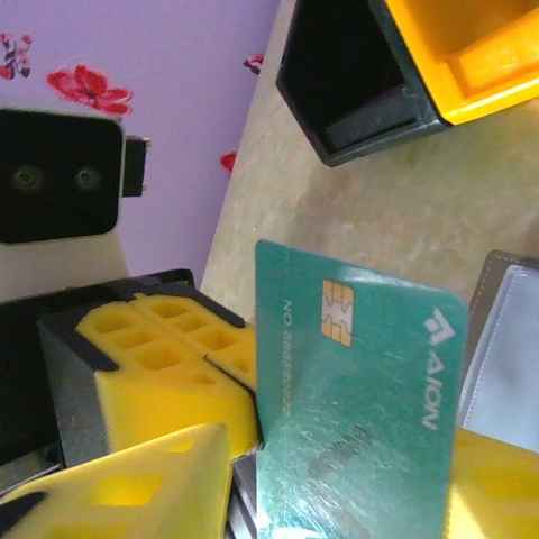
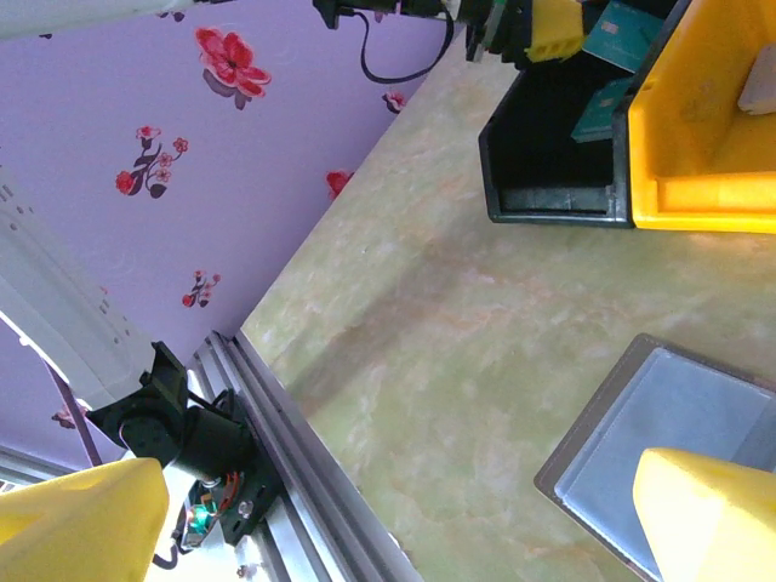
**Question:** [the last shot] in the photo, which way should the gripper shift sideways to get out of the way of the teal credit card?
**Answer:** left

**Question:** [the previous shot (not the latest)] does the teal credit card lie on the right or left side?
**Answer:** right

